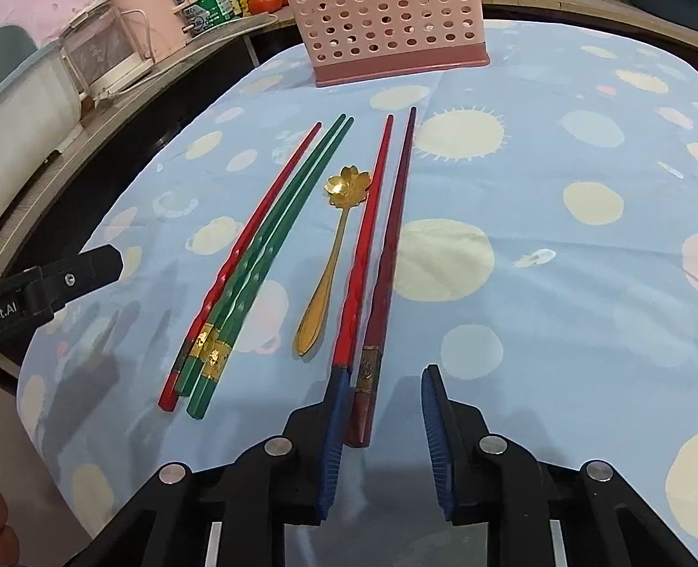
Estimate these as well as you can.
<question>What's the distance from my viewpoint to the spot at pixel (539, 262)?</question>
<answer>Relative to the camera, the spot at pixel (539, 262) sits at a depth of 0.144m.</answer>
<question>distance camera the spot at pixel (129, 314)</question>
<answer>The spot at pixel (129, 314) has a depth from the camera of 0.209m.</answer>
<question>Would the spot at pixel (215, 241) be farther from the viewpoint than the spot at pixel (174, 528)? True or false?</question>
<answer>True.</answer>
<question>Estimate depth: the spot at pixel (323, 316).</question>
<answer>The spot at pixel (323, 316) has a depth from the camera of 0.159m.</answer>
<question>Of the spot at pixel (468, 141) and the spot at pixel (476, 351), which is a longer way from the camera?</question>
<answer>Of the spot at pixel (468, 141) and the spot at pixel (476, 351), the one sitting further away is the spot at pixel (468, 141).</answer>
